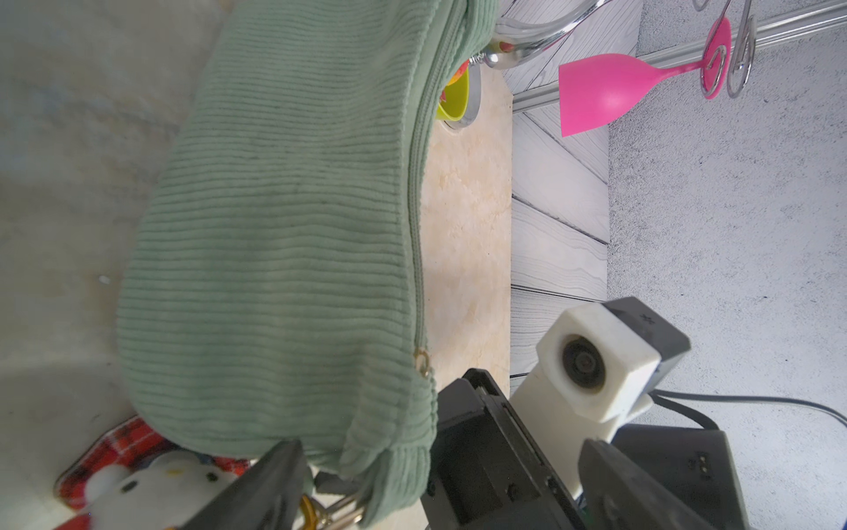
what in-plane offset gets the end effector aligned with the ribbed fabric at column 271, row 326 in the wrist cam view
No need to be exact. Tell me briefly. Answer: Move 6 centimeters left and 3 centimeters up.
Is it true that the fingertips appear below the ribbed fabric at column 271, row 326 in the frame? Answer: Yes.
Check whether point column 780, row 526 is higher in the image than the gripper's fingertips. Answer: No.
